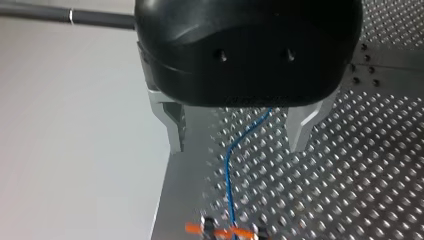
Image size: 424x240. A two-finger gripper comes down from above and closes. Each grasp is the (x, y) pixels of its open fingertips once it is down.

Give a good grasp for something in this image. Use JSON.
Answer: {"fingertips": [[228, 139], [242, 152]]}

